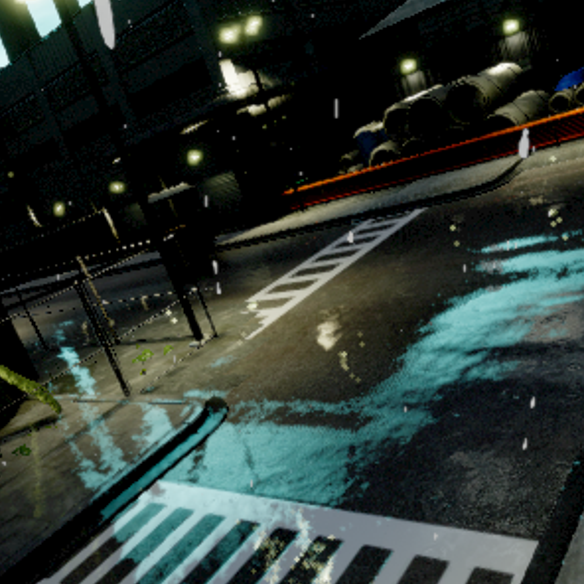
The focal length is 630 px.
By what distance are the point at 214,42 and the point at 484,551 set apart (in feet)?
105

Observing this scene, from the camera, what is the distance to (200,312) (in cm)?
2116

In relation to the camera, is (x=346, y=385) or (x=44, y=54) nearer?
(x=346, y=385)

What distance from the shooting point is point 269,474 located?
9795 mm

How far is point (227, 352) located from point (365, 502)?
27.1ft

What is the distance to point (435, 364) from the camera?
11567mm

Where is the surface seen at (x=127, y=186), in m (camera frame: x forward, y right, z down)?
(42.61, -11.24, -7.09)

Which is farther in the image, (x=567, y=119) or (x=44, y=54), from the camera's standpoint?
(x=44, y=54)

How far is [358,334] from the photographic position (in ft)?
47.2

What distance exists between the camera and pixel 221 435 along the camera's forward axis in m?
11.7

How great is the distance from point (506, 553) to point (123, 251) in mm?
42225

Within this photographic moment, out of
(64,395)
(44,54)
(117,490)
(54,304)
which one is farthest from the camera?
(44,54)

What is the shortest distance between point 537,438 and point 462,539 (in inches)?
80.7

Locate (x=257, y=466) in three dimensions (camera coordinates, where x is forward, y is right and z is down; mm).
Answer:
(10156, -585, 2853)

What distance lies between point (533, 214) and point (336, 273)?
607cm

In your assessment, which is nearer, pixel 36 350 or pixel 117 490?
pixel 117 490

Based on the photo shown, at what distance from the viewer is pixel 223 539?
8537 mm

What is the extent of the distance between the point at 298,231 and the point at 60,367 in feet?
43.8

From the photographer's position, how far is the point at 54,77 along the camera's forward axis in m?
42.4

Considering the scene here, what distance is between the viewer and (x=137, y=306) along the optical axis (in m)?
26.7

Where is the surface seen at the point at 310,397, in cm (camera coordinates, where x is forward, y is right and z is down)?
(1200, 33, 203)

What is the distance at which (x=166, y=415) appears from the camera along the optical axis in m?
12.9

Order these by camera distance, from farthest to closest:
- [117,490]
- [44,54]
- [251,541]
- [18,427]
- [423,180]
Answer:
[44,54]
[423,180]
[18,427]
[117,490]
[251,541]
